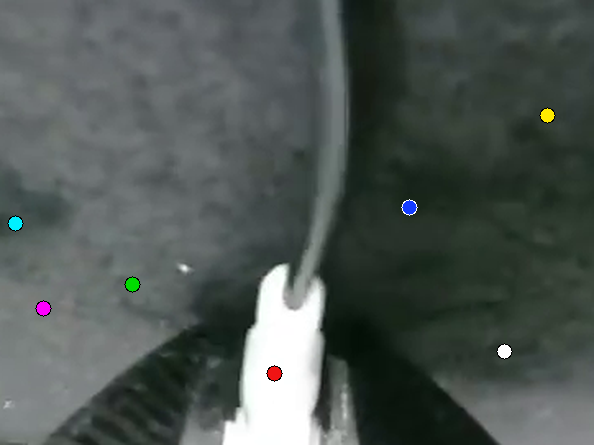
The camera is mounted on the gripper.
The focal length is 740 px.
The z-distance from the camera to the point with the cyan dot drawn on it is 4 inches.
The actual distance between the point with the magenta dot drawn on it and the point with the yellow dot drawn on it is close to 3 inches.
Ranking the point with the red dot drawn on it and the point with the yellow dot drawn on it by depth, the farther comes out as the point with the red dot drawn on it.
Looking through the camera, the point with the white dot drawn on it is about 5 inches away.
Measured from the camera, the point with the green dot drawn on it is 4 inches away.
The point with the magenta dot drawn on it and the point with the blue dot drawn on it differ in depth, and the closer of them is the point with the blue dot drawn on it.
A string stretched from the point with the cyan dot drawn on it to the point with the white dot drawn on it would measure 3 inches.
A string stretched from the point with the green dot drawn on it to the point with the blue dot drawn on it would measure 2 inches.
